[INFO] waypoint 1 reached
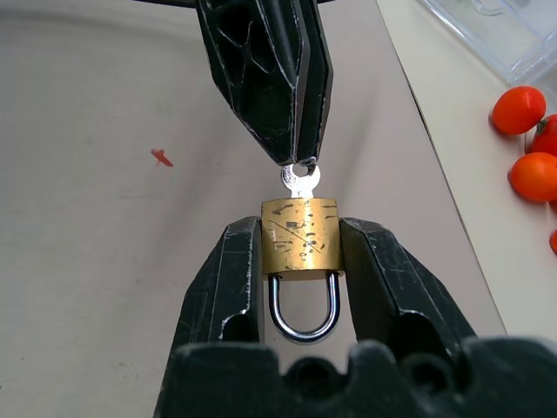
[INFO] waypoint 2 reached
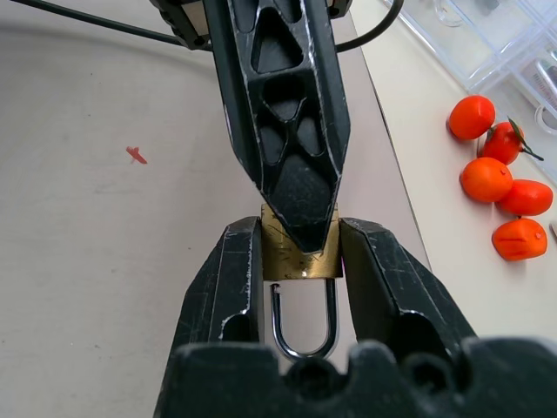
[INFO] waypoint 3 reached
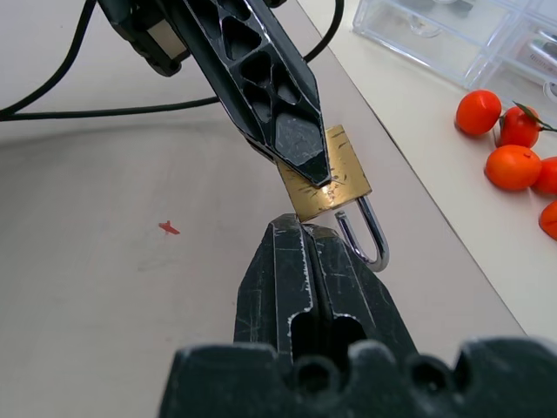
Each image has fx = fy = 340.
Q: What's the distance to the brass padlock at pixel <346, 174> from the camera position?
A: roughly 10.7 cm
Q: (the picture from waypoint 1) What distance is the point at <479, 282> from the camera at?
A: roughly 23.7 cm
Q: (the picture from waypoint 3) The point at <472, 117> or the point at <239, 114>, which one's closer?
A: the point at <239, 114>
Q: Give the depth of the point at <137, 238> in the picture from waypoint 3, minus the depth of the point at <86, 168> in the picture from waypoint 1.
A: 3.6 cm
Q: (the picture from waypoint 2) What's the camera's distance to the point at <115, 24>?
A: roughly 23.3 cm
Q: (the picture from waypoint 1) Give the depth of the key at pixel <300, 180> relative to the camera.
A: roughly 10.7 cm
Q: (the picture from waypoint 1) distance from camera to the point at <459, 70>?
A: roughly 33.6 cm
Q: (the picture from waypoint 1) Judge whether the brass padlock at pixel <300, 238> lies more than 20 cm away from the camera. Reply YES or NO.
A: NO
